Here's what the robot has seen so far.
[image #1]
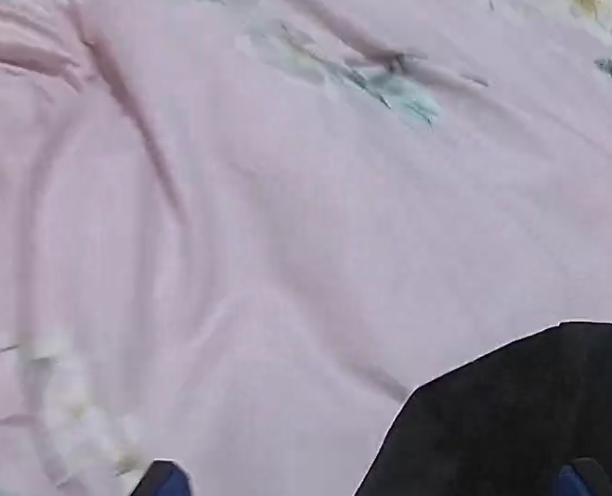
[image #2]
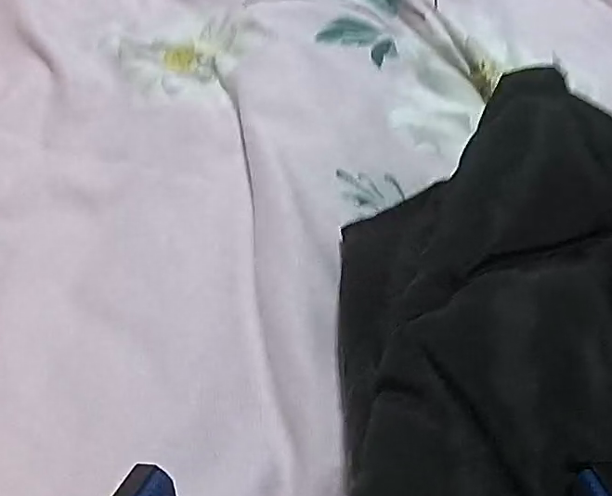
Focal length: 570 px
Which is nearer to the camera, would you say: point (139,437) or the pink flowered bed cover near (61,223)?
point (139,437)
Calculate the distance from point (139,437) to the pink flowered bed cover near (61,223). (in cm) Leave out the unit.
11.7
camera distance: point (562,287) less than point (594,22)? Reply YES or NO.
YES
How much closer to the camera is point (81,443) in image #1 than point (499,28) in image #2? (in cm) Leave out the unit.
11.7
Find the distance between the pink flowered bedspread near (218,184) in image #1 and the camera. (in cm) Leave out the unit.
32.0
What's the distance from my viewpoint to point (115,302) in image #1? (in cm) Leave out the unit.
27.4
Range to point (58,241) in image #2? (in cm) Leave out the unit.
25.7
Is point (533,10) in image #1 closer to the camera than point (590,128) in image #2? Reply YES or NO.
NO
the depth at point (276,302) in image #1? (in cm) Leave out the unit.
29.0
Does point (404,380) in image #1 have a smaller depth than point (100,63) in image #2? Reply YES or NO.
YES
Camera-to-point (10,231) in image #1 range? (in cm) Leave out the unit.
28.3
